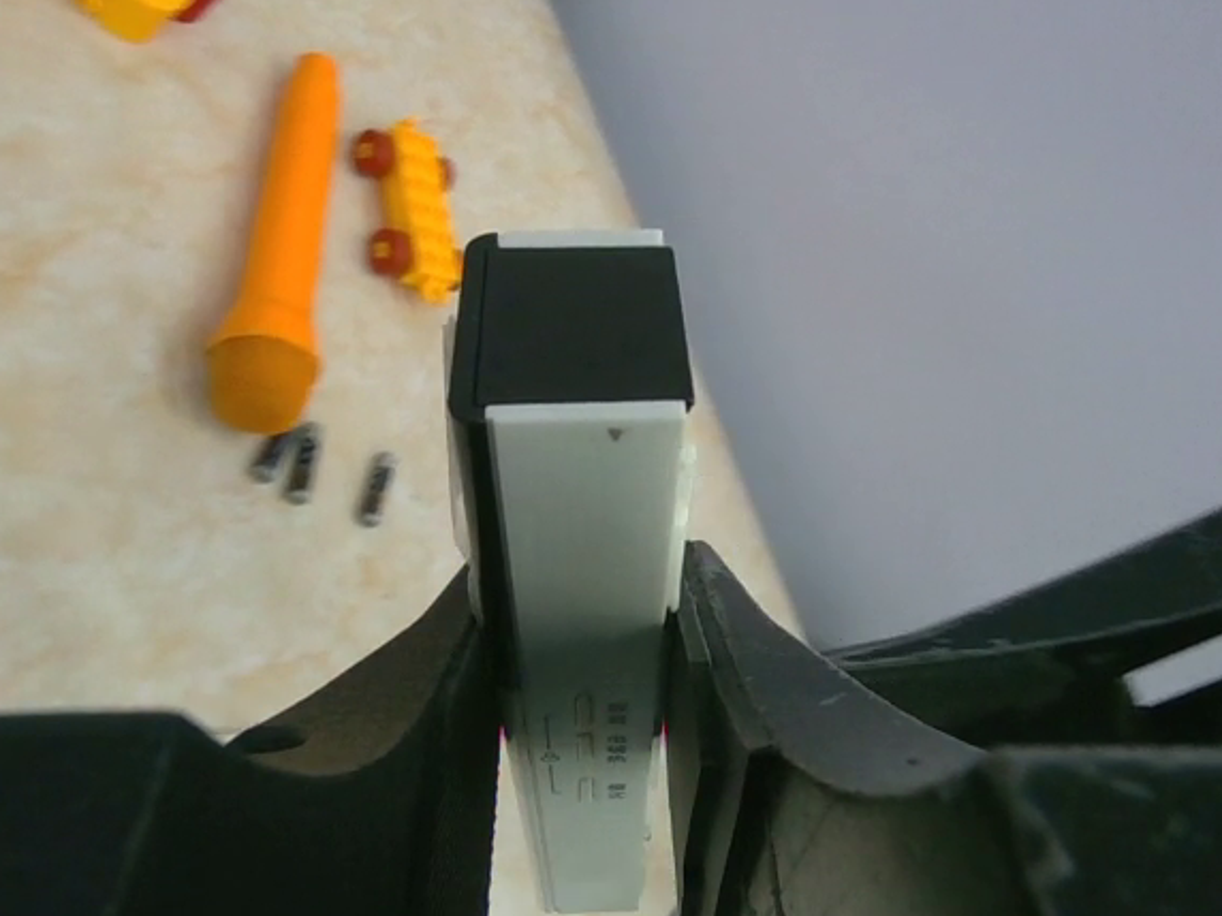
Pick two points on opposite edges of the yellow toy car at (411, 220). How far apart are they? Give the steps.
Actual size ≈ 10.8 cm
Endpoints: (396, 125), (425, 300)
Size in the image = sqrt((425 - 396)^2 + (300 - 125)^2) = 177 px
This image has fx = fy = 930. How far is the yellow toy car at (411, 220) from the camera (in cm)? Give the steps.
Depth = focal length * actual size / size in the image = 930 * 10.8 / 177 = 56.7 cm
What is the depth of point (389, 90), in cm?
59.7
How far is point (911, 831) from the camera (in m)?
0.046
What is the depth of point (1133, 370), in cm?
70.4
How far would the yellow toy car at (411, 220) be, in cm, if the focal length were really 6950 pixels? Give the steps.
Depth = focal length * actual size / size in the image = 6950 * 10.8 / 177 = 424.1 cm
